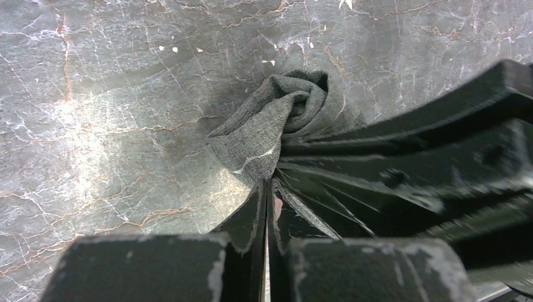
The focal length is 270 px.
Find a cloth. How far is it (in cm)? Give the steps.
Position in the image: (298, 108)
Endpoints: (215, 156), (338, 89)
Apparent size = sqrt((338 - 215)^2 + (156 - 89)^2) = 140 px
True size ≈ 8.1 cm
Depth = focal length * true size / apparent size = 270 * 8.1 / 140 = 15.6 cm
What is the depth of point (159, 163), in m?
0.164
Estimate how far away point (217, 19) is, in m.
0.158
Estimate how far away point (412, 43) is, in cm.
22.2
